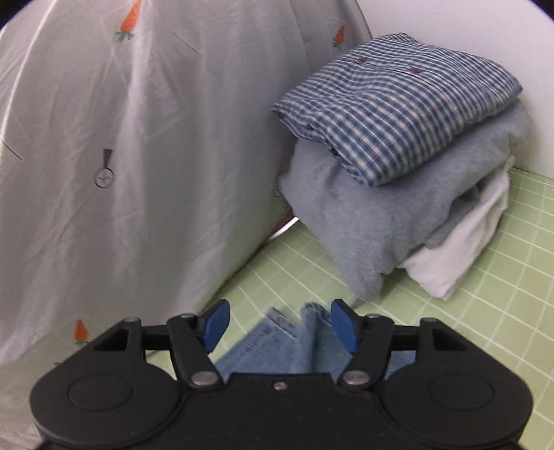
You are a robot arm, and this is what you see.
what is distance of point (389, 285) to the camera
0.310 m
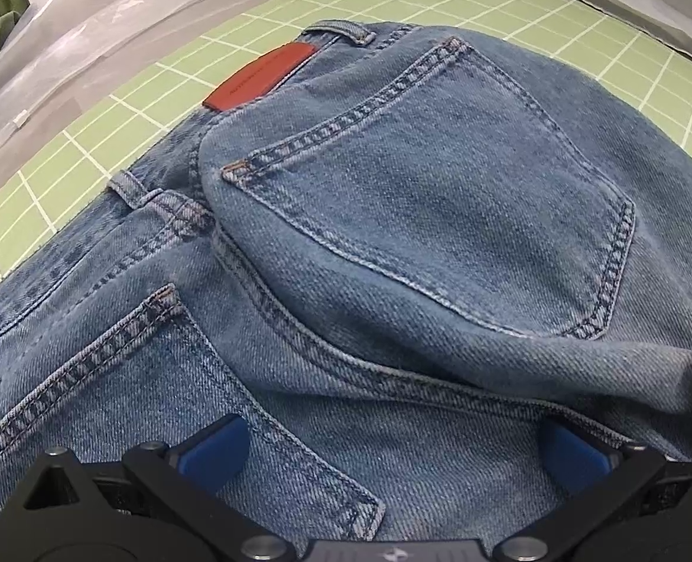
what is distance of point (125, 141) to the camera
0.252 m
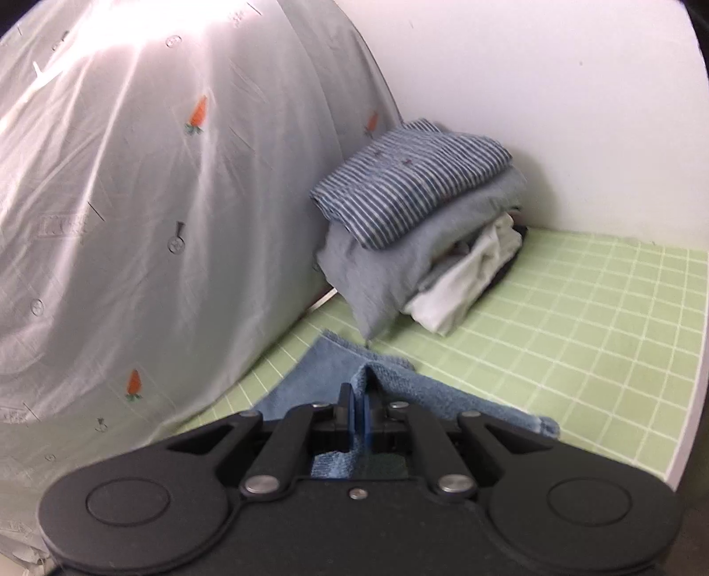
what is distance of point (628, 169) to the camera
0.336 m
